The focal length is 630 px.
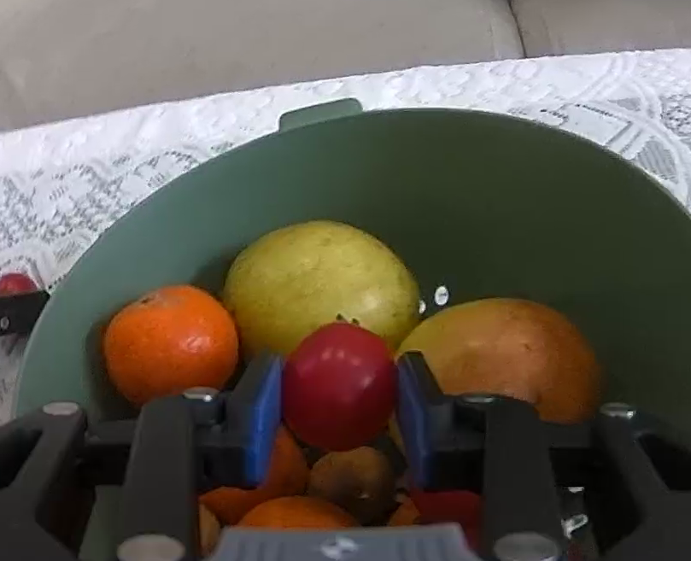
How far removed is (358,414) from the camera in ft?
0.44

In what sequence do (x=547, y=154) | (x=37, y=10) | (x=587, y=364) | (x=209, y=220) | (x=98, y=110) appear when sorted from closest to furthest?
1. (x=587, y=364)
2. (x=547, y=154)
3. (x=209, y=220)
4. (x=98, y=110)
5. (x=37, y=10)

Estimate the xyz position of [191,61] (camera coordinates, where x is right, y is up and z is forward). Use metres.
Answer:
(-0.135, 0.190, 0.525)

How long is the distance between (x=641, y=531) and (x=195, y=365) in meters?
0.15

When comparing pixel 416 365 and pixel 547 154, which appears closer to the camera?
pixel 416 365

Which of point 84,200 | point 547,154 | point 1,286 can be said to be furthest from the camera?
point 84,200

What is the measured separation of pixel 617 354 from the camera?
0.19 m

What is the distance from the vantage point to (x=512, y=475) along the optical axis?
0.07 metres

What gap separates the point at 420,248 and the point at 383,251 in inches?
1.27

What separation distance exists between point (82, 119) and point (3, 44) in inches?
13.11

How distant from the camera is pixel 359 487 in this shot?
6.74 inches

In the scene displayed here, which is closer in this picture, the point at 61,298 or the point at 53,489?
the point at 53,489

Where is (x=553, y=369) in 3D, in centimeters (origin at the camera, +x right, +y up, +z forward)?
(5.6, -2.5, 16.7)

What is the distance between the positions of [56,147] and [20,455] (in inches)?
17.01

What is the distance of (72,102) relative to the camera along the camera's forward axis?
1.725 feet

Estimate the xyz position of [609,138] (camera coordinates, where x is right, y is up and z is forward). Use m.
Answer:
(0.148, 0.076, 0.330)

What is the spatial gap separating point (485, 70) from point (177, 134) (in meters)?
0.22

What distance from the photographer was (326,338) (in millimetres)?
139

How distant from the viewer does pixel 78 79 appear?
0.56m

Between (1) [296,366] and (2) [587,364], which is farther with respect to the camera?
(2) [587,364]

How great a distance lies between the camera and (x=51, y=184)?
41.1cm

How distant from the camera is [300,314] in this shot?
19.9cm

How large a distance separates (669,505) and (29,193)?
0.44 metres
